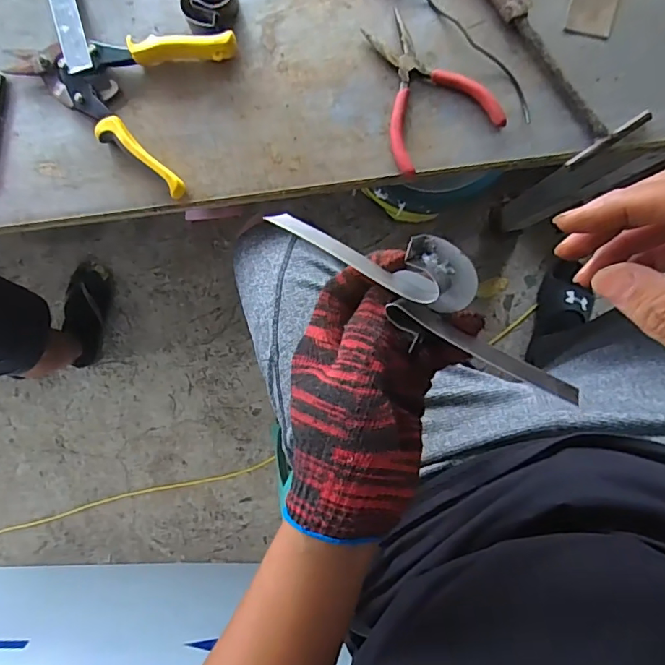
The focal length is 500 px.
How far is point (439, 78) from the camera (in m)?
0.456
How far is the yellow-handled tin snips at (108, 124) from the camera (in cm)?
49.8
